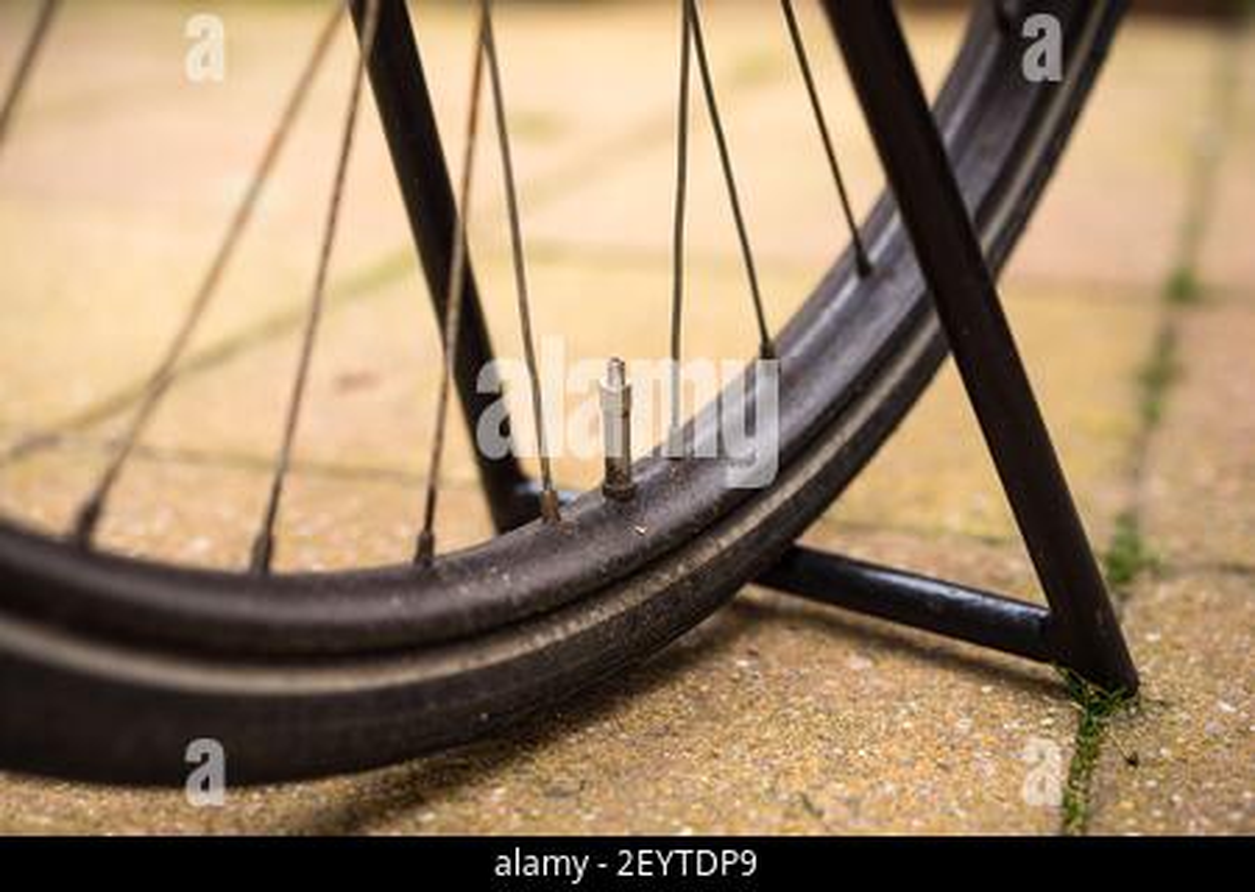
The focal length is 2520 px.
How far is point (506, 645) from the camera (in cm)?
56.6
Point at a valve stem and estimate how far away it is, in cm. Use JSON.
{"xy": [617, 433], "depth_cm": 59.6}
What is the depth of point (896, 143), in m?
0.57
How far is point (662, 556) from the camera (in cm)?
59.9
